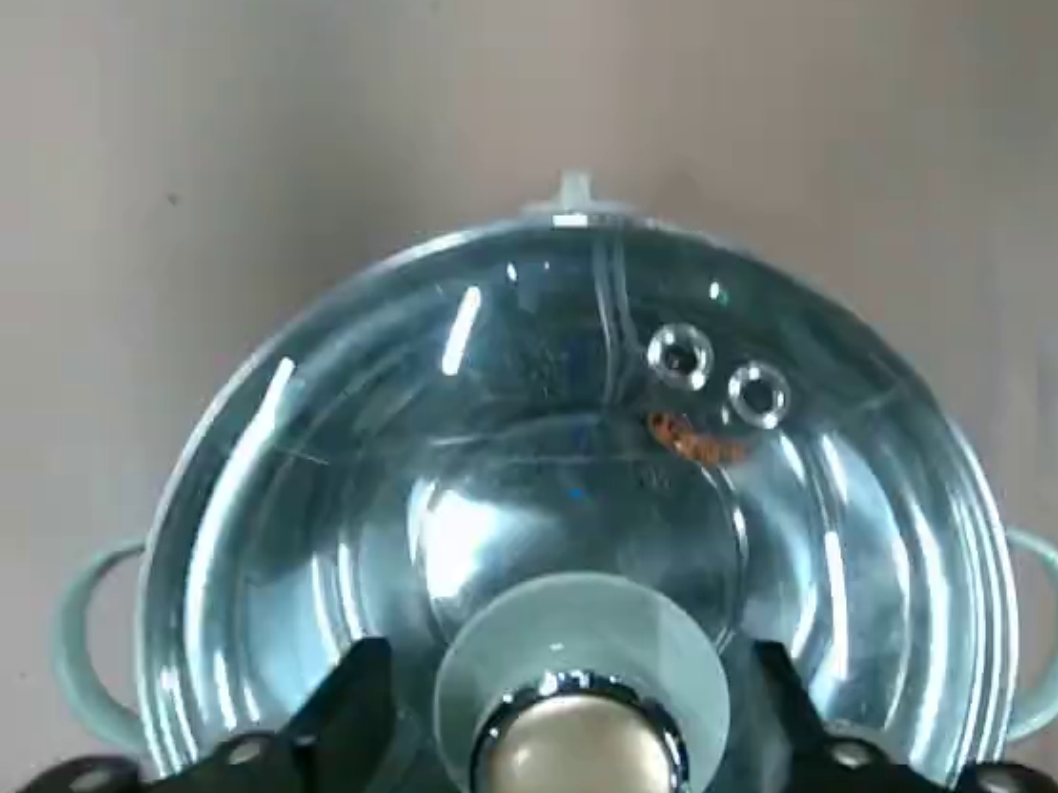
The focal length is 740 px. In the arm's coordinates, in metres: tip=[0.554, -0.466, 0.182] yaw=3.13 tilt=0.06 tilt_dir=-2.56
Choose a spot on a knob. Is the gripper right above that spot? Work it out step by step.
Knob: pixel (582, 776)
Spot straight below the gripper: (574, 664)
Gap right in the picture ≈ 0.002 m
Gap up in the picture ≈ -0.019 m
Picture right, in the arm's axes = (cos(yaw), sin(yaw)) = (cos(3.13), sin(3.13)) = (-1.000, 0.012)
Picture up, in the arm's axes = (-sin(yaw), cos(yaw)) = (-0.012, -1.000)
Move = gap right * picture right + gap up * picture up = 0.002 * (-1.000, 0.012) + (-0.019) * (-0.012, -1.000) = (-0.002, 0.019) m
Target = tip + move = (0.554, -0.466) + (-0.002, 0.019) = (0.552, -0.447) m
Length of the move = sqrt((-0.002)^2 + 0.019^2) = 0.019 m
Lined up (within 0.02 m)? 0.019 < 0.02, so yes
